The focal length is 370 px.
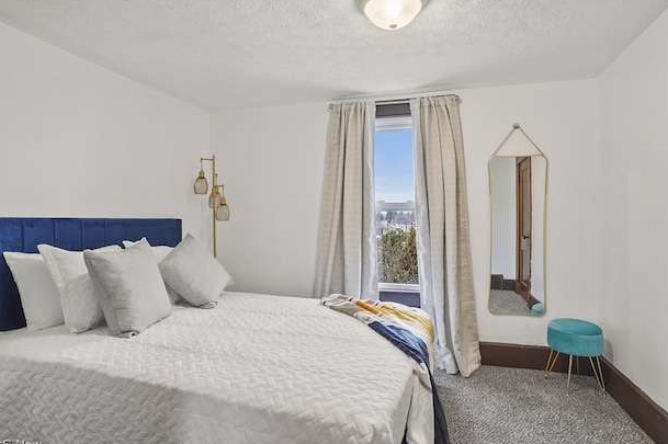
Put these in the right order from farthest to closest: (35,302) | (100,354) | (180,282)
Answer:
(180,282), (35,302), (100,354)

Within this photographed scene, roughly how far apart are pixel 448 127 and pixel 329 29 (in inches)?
58.4

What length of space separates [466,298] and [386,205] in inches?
44.1

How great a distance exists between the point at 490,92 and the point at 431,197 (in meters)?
1.04

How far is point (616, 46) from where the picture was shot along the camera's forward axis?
8.04 ft

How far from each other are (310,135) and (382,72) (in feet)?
3.35

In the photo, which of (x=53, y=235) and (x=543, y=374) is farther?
(x=543, y=374)

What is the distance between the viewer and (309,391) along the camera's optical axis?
138 cm

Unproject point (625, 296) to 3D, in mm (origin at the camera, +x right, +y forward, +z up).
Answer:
(2008, 2539, -514)

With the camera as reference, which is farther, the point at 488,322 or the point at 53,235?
the point at 488,322

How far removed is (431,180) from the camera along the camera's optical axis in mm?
3255

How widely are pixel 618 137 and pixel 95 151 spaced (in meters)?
3.79

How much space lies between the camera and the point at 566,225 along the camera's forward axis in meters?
3.07

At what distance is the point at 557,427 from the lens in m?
2.23

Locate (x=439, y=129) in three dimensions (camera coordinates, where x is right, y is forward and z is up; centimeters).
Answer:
(93, 326, 81)

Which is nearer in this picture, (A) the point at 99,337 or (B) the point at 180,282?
(A) the point at 99,337

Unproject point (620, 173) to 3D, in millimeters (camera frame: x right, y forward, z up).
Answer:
(2024, 2618, 340)

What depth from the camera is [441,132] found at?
10.7 ft

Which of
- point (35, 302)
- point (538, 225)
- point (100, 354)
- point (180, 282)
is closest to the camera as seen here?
point (100, 354)

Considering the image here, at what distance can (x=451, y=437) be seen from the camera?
84.3 inches

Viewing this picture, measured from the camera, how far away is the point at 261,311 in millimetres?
2551

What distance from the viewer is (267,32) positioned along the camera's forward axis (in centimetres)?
225

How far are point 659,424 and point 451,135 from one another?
2352 millimetres
